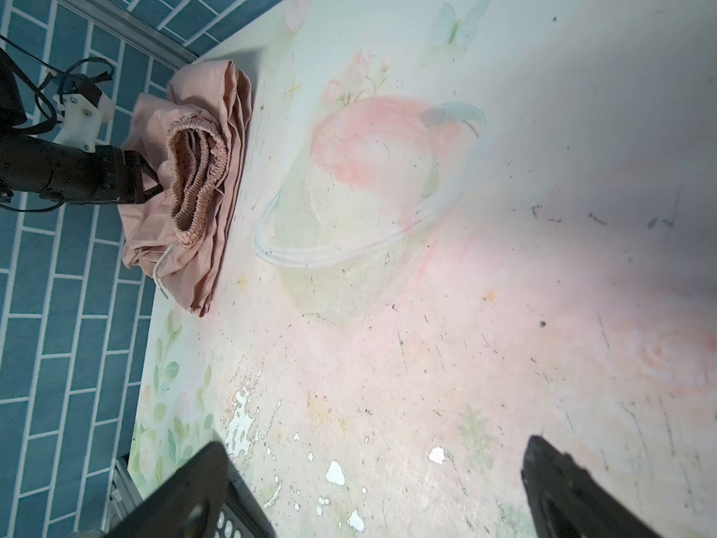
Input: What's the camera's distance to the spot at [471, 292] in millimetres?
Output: around 200mm
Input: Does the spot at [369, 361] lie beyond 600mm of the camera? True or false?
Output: false
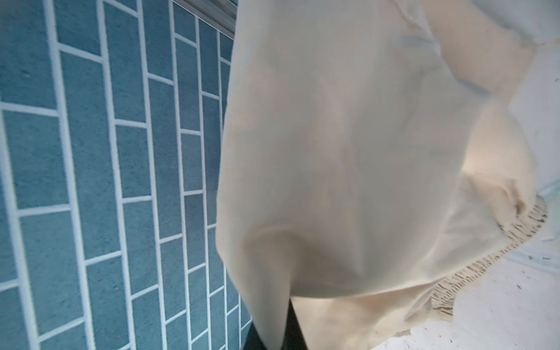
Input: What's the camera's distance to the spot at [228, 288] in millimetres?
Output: around 414mm
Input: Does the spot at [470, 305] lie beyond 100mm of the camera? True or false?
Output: true
